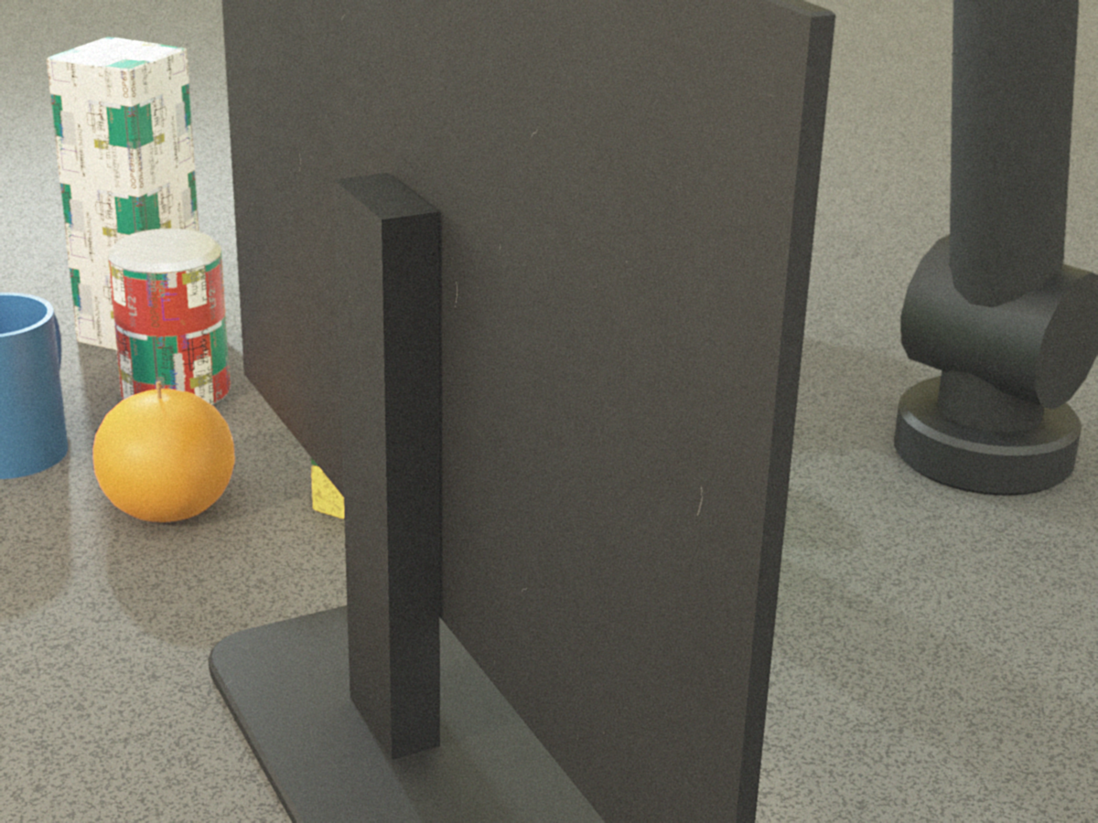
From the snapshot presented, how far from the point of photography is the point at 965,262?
103.4 cm

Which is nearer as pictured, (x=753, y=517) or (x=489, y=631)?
(x=753, y=517)

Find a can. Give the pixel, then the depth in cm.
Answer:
(169, 314), 110.7 cm

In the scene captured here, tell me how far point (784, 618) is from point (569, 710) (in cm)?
29.6

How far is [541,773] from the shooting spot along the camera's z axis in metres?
0.795

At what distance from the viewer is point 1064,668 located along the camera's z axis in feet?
2.959

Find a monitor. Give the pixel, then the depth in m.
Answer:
[527,393], 0.650 m

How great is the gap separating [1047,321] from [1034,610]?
179 millimetres

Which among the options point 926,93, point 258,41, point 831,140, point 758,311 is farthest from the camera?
point 926,93

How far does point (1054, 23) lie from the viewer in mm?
932

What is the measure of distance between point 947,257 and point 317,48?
0.459 m

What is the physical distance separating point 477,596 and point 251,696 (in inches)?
6.72

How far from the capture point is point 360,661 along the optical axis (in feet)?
2.681

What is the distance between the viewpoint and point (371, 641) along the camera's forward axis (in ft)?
2.614

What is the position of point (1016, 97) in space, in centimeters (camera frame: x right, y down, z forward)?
(26.3, -17.7, 95.5)

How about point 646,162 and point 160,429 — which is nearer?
point 646,162

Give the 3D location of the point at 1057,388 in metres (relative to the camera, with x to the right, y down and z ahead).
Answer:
(0.316, -0.015, 1.054)

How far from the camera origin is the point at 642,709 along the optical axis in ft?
1.998

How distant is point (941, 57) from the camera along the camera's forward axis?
208.3 centimetres
